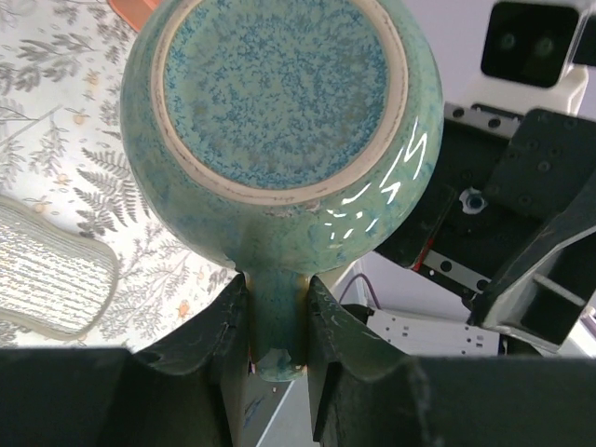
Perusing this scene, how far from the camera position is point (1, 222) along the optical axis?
0.953 ft

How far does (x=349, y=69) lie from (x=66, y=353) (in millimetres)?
96

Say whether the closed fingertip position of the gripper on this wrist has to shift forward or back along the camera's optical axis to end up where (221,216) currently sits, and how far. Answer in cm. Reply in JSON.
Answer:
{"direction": "back", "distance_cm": 4.6}

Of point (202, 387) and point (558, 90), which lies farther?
point (558, 90)

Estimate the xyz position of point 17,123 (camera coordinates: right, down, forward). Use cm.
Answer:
(-22.6, -8.1, 31.1)

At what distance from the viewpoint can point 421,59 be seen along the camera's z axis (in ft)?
0.370

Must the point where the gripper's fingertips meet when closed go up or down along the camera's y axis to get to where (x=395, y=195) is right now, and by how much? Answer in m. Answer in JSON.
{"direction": "up", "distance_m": 0.028}

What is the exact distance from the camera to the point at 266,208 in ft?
0.336

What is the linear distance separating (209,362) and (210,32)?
8.1 centimetres

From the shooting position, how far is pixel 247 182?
4.00 inches

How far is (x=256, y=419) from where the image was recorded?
0.639 m

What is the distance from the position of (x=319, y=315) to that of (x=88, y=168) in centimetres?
34.3

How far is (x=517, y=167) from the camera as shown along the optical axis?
201mm

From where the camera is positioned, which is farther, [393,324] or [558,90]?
[393,324]

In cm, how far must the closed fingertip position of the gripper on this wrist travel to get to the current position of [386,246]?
9.9

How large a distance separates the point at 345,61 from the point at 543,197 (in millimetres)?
138

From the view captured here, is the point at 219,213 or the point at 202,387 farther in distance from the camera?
the point at 219,213

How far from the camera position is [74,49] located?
0.349 meters

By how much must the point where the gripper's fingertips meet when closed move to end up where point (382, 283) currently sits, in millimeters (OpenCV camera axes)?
(197, 115, 759)

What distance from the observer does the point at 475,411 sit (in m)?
0.032

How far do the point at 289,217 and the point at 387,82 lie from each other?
1.75 inches

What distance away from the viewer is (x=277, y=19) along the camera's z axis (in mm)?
106

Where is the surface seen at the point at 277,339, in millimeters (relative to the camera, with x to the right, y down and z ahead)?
(-6, 35, 120)

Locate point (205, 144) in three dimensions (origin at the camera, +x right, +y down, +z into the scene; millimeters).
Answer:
(-23, -20, 100)

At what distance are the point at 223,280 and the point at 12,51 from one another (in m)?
0.349

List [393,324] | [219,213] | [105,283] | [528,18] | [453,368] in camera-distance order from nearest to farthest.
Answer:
1. [453,368]
2. [219,213]
3. [528,18]
4. [105,283]
5. [393,324]

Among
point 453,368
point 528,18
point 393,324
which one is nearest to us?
point 453,368
